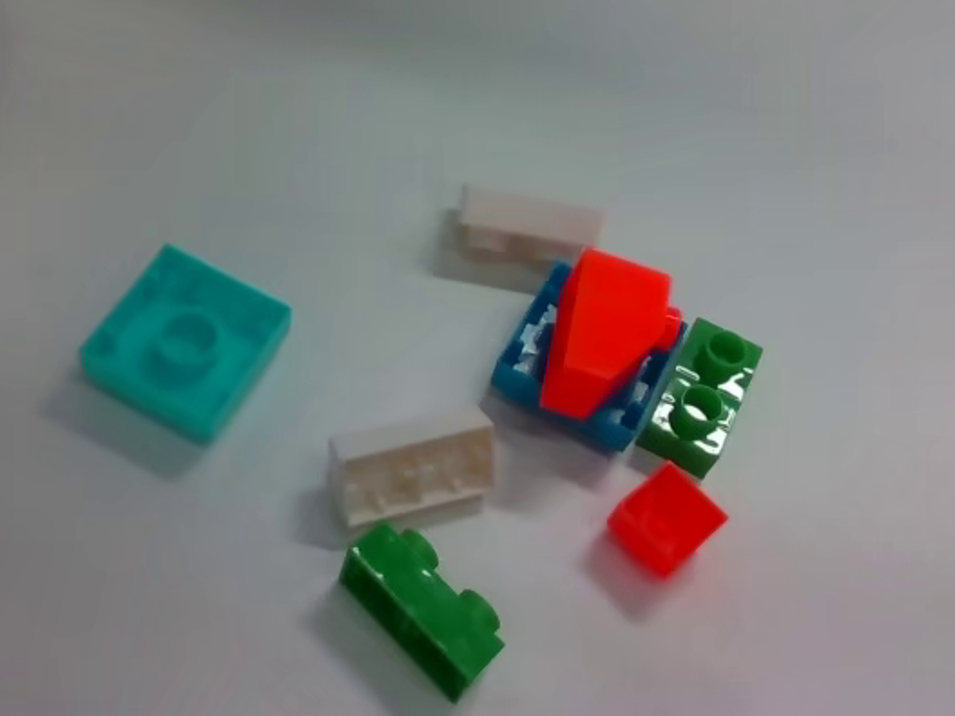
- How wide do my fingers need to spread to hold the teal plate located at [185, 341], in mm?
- 33 mm
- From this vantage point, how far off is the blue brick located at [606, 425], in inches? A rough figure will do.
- 9 in
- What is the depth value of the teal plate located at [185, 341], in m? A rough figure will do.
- 0.23 m
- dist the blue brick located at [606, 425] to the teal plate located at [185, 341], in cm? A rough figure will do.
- 9 cm
